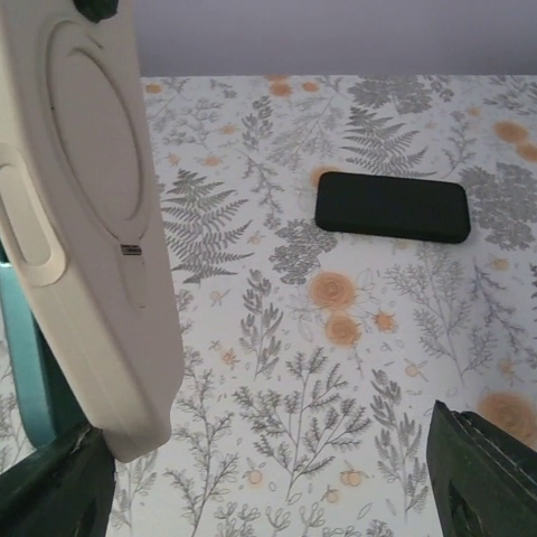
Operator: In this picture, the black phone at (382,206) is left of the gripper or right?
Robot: Right.
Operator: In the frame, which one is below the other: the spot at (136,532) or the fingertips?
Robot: The spot at (136,532).
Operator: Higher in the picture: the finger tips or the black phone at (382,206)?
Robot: The black phone at (382,206).
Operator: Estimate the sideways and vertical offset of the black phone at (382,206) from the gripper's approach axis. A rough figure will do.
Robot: 0.10m right; 0.07m down.
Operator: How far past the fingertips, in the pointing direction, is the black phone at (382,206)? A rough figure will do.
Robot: 0.39m.
